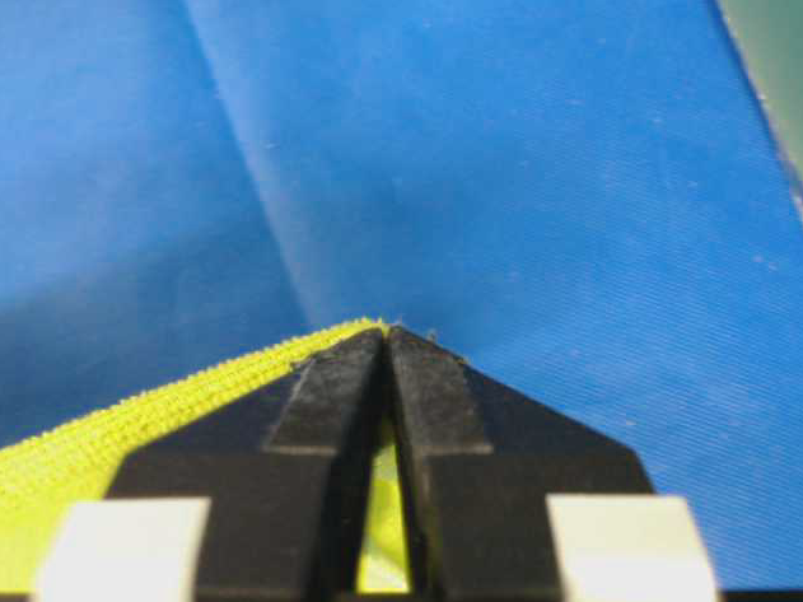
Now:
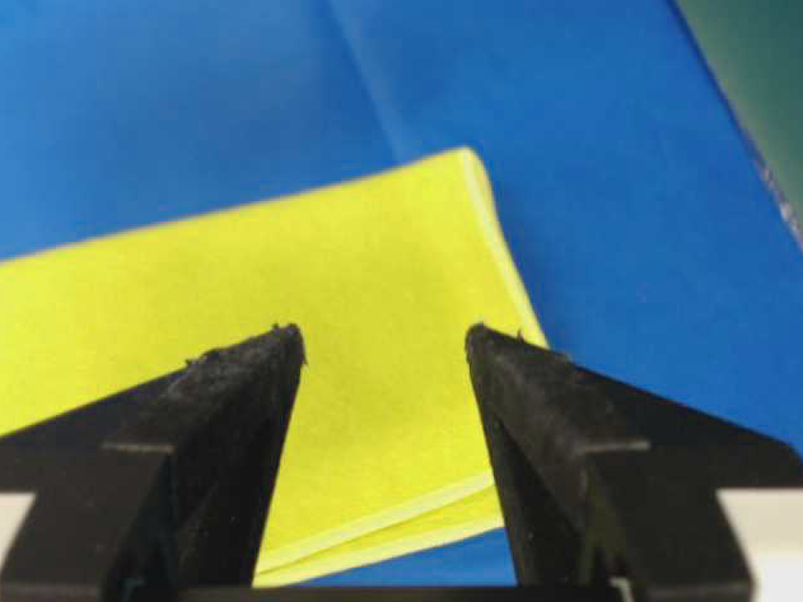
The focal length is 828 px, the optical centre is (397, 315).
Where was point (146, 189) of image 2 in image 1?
out of view
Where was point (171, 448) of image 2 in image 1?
on the gripper
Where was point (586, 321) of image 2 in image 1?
hidden
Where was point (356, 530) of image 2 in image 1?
out of view
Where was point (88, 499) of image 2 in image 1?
on the gripper
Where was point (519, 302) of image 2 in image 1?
hidden
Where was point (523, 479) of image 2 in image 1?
on the gripper
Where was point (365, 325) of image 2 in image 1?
hidden
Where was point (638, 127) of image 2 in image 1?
[606, 139]
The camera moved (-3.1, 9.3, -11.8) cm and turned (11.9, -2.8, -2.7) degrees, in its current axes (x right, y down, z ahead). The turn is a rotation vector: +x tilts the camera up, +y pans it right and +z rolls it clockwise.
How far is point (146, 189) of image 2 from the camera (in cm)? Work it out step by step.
Match in image 1: out of view, so can't triangulate
Depth by eye ~ 36.7 cm
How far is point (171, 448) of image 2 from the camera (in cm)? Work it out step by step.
Match in image 1: it moves with the camera, so can't triangulate
Depth by eye ~ 9.0 cm
